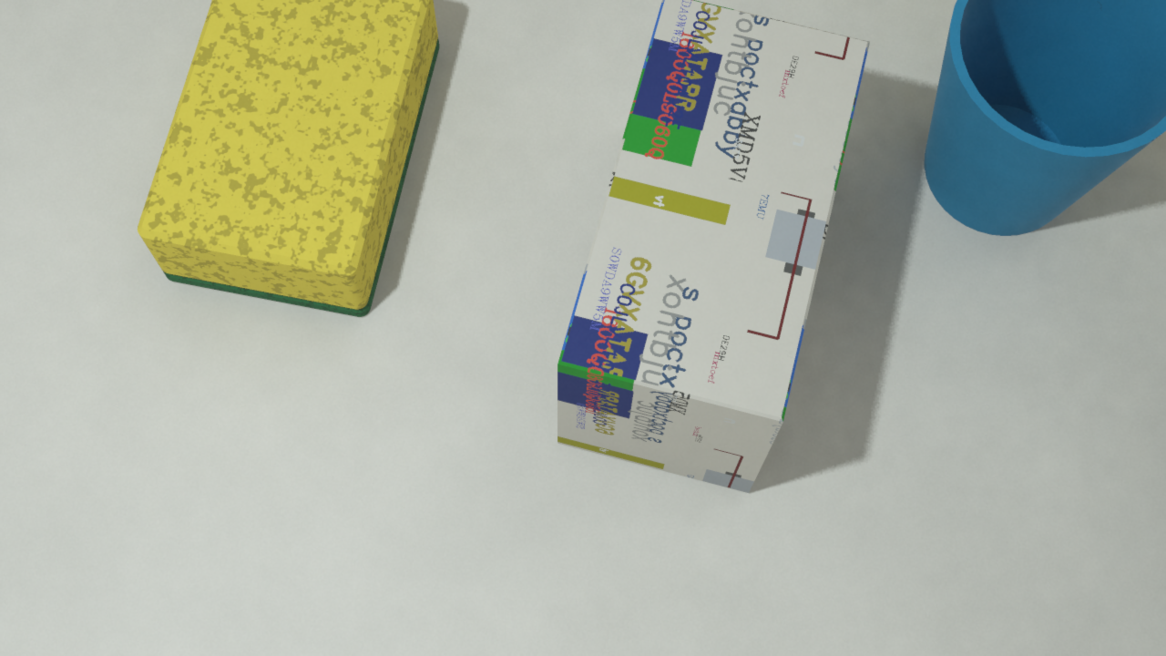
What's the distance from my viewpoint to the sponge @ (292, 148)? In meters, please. About 0.467 meters.
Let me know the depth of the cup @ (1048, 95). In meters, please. About 0.503 meters.
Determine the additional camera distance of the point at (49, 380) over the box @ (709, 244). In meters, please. About 0.065 meters.
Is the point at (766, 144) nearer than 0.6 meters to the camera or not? Yep.
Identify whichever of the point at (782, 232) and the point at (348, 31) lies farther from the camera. The point at (348, 31).
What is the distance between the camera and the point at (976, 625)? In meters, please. About 0.457 meters.
